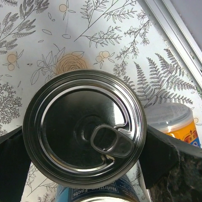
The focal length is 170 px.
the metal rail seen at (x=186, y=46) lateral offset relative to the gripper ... 147 mm to the right
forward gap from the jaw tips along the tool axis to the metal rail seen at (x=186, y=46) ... 137 mm
